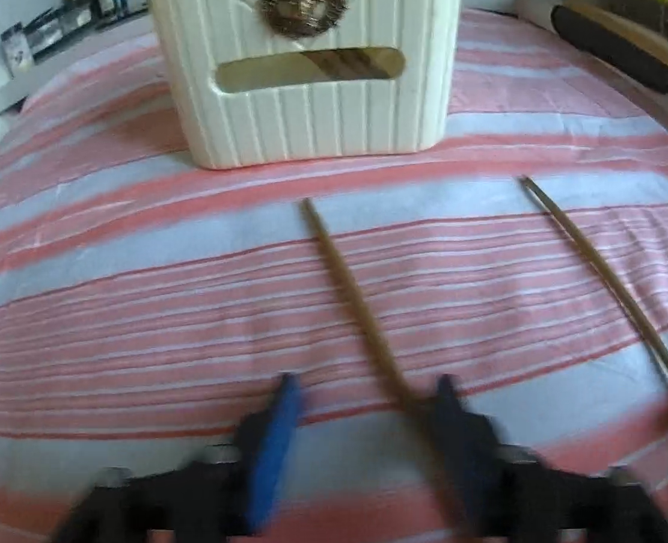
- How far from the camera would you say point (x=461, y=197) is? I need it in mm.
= 181
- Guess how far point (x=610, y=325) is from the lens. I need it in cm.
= 12.8
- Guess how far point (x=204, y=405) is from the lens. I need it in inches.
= 4.8
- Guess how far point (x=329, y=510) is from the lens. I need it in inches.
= 3.9
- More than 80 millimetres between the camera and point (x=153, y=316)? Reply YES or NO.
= YES
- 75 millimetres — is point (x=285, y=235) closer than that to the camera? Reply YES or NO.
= NO
